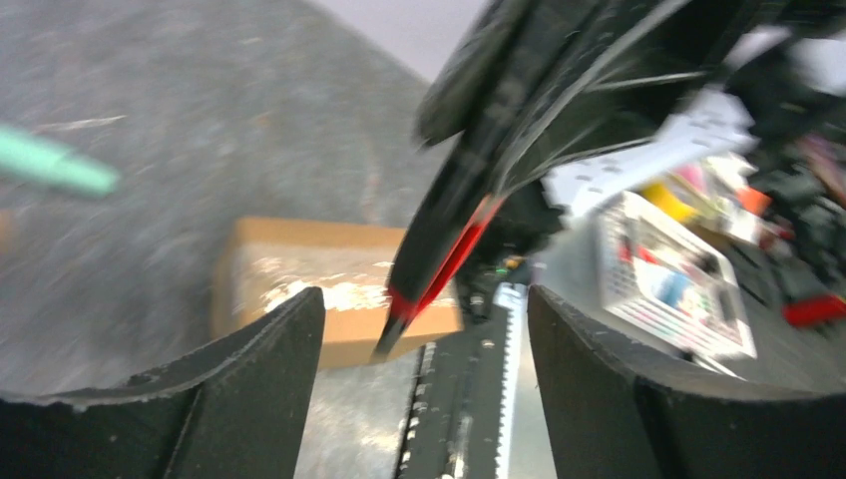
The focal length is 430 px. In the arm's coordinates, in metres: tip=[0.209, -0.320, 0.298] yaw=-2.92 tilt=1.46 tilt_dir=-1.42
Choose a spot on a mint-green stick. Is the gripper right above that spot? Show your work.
Mint-green stick: at (36, 159)
Spot straight below the gripper: (423, 295)
Error right in the image ≈ -0.203 m
Error up in the image ≈ 0.167 m
Image right, in the arm's axes = (cos(yaw), sin(yaw)) = (cos(-2.92), sin(-2.92)) = (-0.976, -0.220)
Image up, in the arm's axes = (-sin(yaw), cos(yaw)) = (0.220, -0.976)
Move = error right × image right + error up × image up = -0.203 × (-0.976, -0.220) + 0.167 × (0.220, -0.976) = (0.235, -0.118) m
New position = tip + move = (0.209, -0.320) + (0.235, -0.118) = (0.444, -0.438) m
Length of the move = √(0.235² + (-0.118)²) = 0.263 m
Lined up (within 0.02 m)? 0.263 ≥ 0.02, so no
